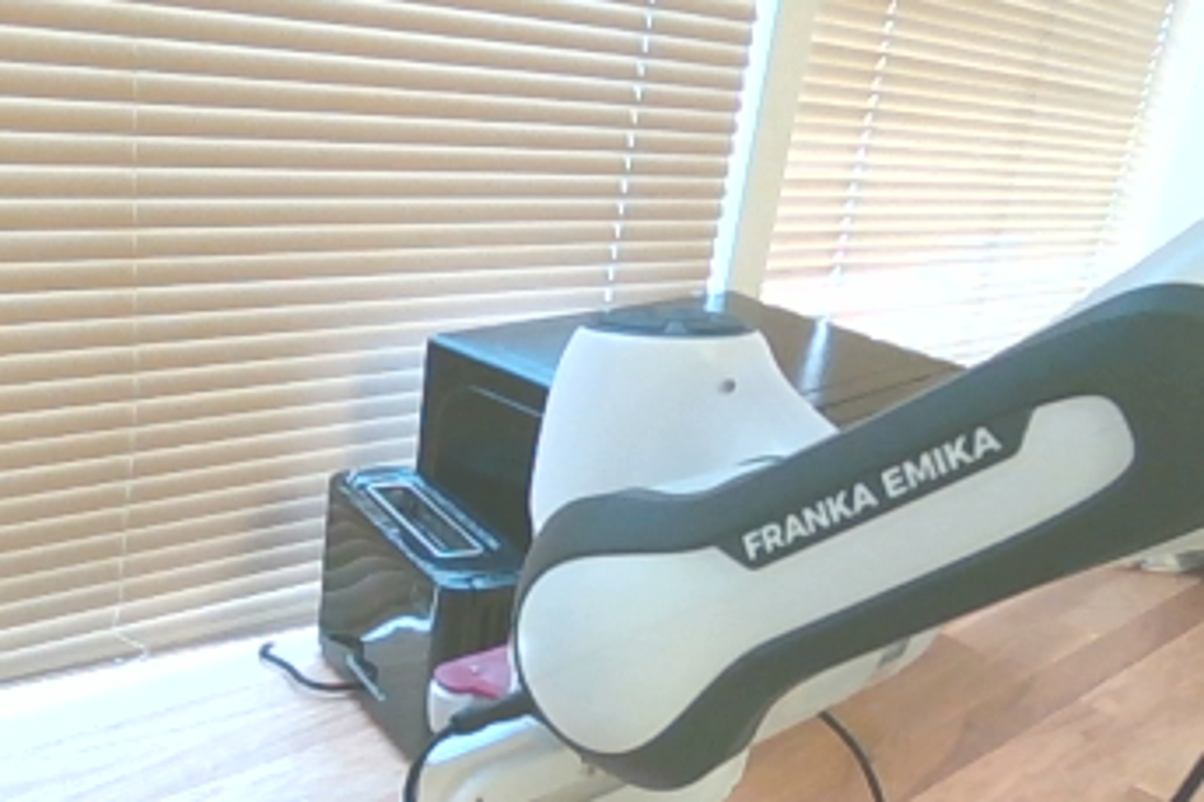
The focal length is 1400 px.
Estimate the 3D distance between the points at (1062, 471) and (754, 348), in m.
0.20
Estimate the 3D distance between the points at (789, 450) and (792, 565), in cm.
12.1
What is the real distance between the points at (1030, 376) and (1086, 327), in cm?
1.8
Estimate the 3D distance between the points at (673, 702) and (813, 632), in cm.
5.3
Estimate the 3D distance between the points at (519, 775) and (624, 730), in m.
0.15
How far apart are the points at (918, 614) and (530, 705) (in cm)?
23.5
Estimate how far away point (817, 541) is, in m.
0.40
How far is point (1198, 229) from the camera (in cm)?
37.0
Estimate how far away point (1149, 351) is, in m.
0.34
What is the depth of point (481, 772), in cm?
56.3
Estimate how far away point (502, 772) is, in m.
0.57
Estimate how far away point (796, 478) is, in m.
0.40
